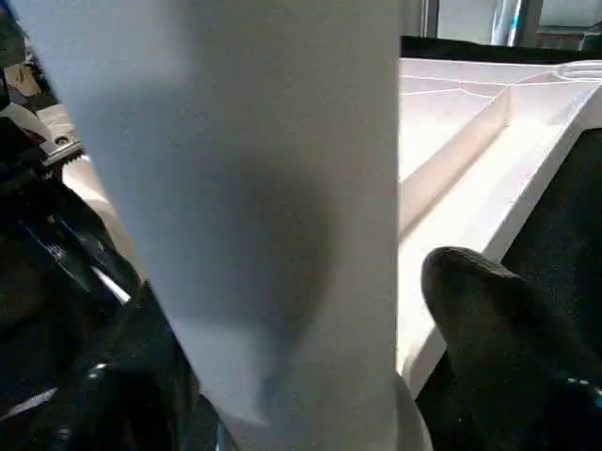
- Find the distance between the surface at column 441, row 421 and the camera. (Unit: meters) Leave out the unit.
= 0.129
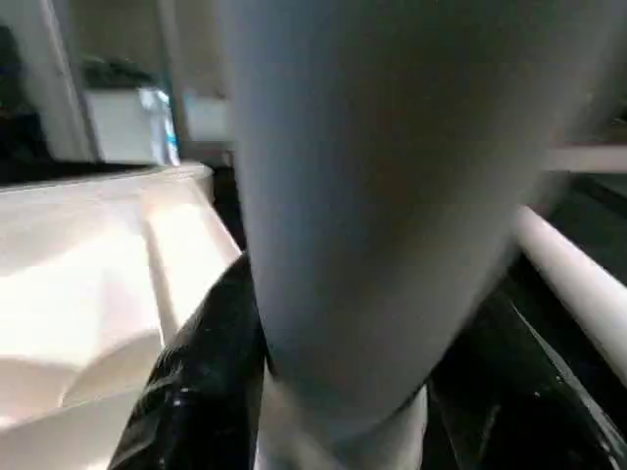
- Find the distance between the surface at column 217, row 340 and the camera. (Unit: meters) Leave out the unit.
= 0.066
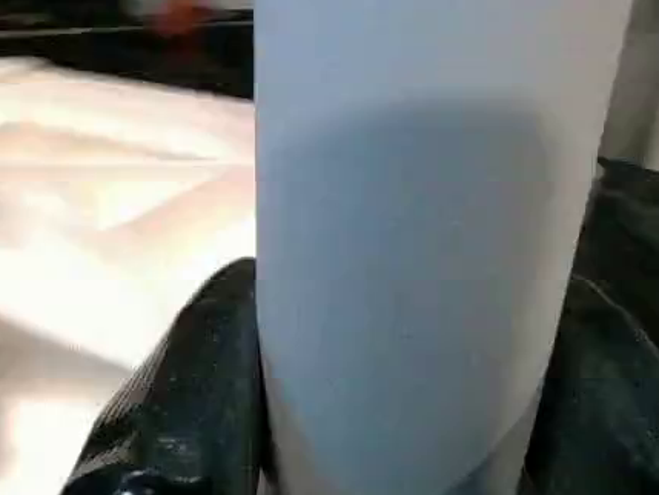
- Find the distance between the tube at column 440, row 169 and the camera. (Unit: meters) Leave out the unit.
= 0.052
